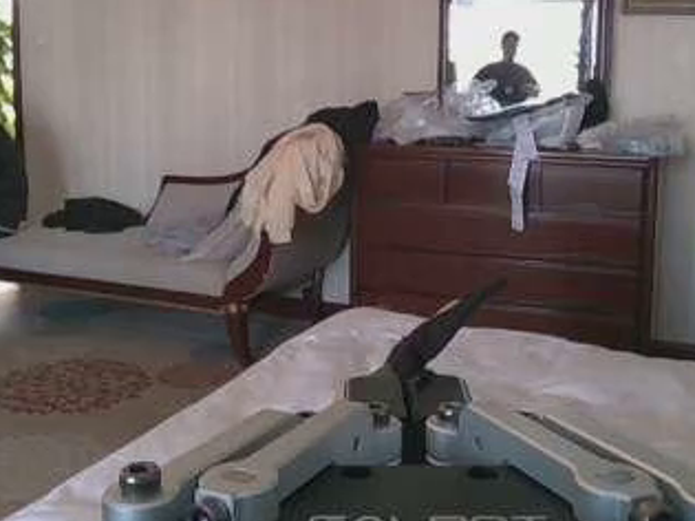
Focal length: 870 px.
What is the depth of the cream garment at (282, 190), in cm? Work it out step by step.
Physical size ≈ 47.7 cm
Edges: (248, 225), (336, 138)
Size in pixels = √((336 − 248)² + (225 − 138)²) = 124 px
Depth = focal length × physical size / size in pixels = 870 × 47.7 / 124 = 334.7 cm
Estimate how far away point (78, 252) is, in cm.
380.5
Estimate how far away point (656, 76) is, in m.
3.441
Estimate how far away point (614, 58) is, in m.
3.496
